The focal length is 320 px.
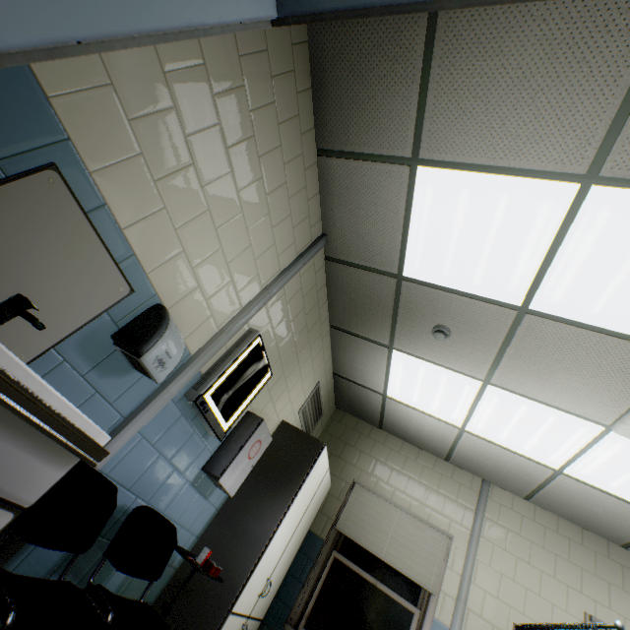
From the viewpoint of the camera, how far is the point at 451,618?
339 cm

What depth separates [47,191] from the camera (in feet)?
3.76

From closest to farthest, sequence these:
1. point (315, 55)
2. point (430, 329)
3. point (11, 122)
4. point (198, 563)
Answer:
point (11, 122), point (315, 55), point (198, 563), point (430, 329)

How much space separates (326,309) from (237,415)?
1.63 m

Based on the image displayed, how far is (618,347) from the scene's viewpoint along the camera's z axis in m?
2.28

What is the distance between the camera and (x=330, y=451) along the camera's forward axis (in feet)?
15.7

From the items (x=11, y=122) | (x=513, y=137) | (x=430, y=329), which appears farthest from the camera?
(x=430, y=329)

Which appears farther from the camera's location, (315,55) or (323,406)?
(323,406)

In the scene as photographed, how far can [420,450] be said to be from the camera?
4.69 m

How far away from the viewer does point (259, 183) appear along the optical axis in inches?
82.4

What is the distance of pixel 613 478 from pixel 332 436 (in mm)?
3259

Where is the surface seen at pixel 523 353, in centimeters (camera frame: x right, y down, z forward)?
(180, 34, 272)

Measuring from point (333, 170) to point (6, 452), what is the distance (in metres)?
2.51

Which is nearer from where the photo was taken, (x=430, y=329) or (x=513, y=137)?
(x=513, y=137)

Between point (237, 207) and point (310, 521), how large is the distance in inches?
141

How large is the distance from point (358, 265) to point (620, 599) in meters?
4.57

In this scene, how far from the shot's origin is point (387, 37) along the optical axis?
6.06 ft

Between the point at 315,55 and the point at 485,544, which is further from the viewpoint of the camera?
the point at 485,544

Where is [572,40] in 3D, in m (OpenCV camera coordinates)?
(1.22, -1.30, 1.49)

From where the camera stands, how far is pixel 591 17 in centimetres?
142

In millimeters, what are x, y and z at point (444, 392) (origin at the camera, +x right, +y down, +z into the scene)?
(1474, 880, 3586)

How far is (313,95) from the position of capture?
2273 mm

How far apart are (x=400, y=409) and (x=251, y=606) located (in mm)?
2628
